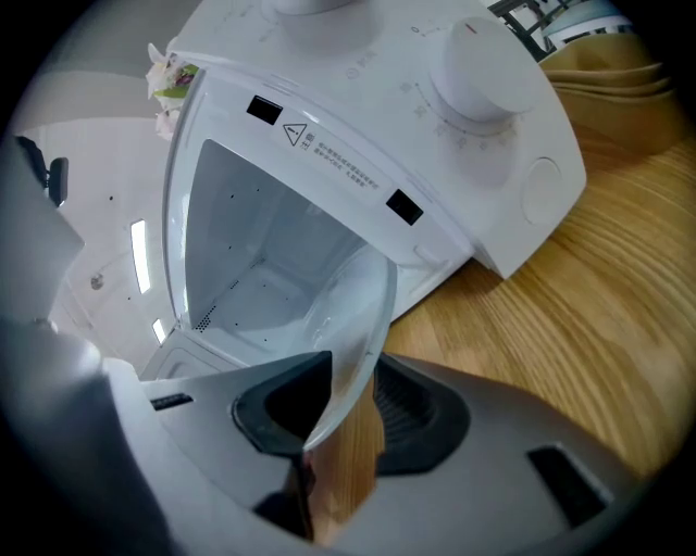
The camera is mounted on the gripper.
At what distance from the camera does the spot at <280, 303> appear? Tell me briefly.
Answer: 36.8 cm from the camera.
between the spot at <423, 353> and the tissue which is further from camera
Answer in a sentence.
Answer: I can't tell, because I don't see any tissue.
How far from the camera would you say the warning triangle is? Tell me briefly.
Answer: 7.0 cm.
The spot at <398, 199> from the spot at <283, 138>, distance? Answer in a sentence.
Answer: They're about 7.3 cm apart.
